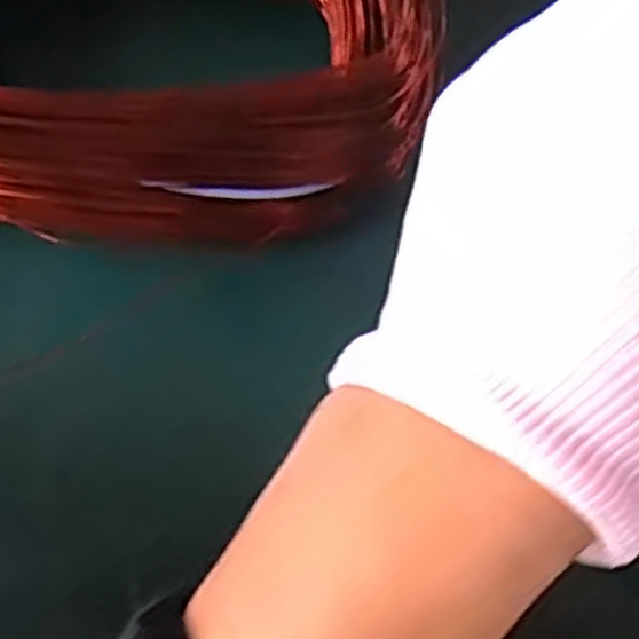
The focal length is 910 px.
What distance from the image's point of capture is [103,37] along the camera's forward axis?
341mm

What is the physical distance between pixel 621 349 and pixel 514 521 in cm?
3.5

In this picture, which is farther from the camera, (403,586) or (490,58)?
(490,58)

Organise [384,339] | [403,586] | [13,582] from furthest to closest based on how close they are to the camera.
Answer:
1. [13,582]
2. [384,339]
3. [403,586]

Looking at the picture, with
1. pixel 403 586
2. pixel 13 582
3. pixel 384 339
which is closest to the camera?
pixel 403 586

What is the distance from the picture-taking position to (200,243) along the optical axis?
0.981 ft

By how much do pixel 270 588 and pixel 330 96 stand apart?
0.172 meters

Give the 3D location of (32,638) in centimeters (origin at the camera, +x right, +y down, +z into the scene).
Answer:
(-8.0, 8.9, 25.4)

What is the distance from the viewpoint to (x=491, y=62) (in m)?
0.202

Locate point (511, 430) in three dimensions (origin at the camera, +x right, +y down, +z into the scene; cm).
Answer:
(3.3, 1.9, 16.0)

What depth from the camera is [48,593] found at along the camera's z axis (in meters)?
0.258

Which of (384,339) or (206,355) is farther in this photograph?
(206,355)

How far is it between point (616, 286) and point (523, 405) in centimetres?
2.6

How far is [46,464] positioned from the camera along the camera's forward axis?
0.271 meters

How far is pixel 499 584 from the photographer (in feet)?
0.532

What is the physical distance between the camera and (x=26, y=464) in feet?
0.888

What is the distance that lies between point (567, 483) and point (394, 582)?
34 mm

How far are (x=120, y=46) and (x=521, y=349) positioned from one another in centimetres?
23.8

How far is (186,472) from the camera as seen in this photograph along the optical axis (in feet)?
0.919

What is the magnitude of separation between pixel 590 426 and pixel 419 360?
0.033 metres

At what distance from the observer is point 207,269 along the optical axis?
0.975ft

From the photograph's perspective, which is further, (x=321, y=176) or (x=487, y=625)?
(x=321, y=176)

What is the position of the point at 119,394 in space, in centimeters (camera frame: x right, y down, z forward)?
(-6.2, 2.3, 28.3)
